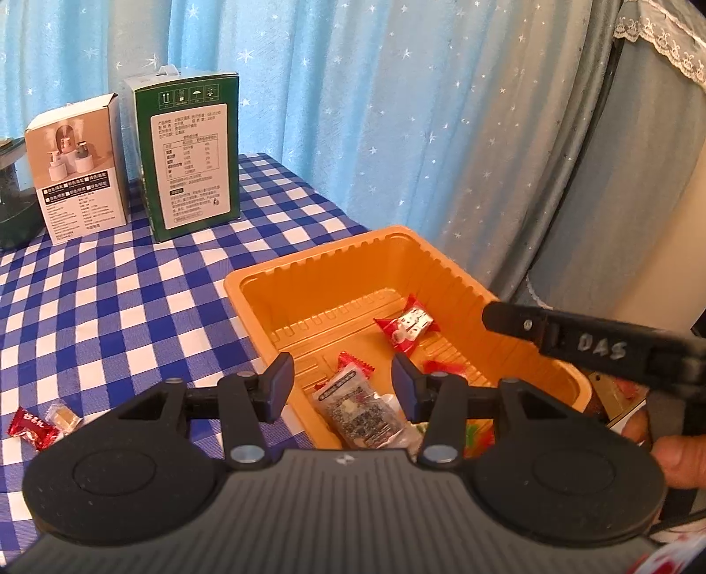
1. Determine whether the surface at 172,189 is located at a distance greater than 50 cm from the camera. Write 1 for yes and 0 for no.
0
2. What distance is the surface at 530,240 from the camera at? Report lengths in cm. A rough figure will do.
107 cm
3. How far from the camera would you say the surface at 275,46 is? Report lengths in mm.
516 mm
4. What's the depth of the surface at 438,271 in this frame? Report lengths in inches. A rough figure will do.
13 in
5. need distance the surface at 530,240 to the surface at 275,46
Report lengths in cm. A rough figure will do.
103 cm
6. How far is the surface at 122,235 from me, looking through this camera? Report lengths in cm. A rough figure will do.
38 cm
